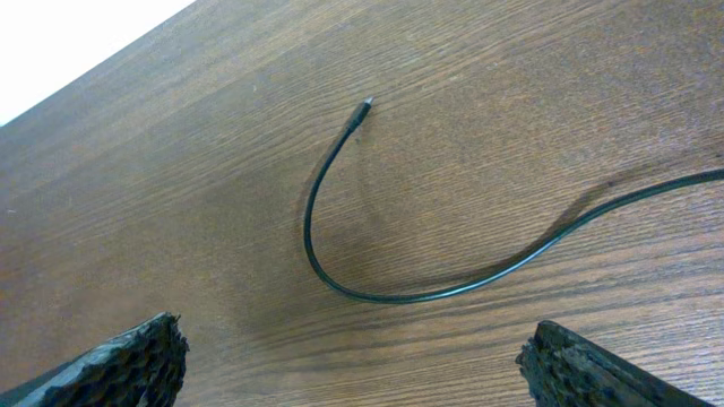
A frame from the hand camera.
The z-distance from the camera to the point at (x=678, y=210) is 183 mm.
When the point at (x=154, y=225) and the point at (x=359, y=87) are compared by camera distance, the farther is the point at (x=154, y=225).
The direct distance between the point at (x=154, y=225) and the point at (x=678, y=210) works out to 388 mm.
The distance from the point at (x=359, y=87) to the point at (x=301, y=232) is 122 mm.
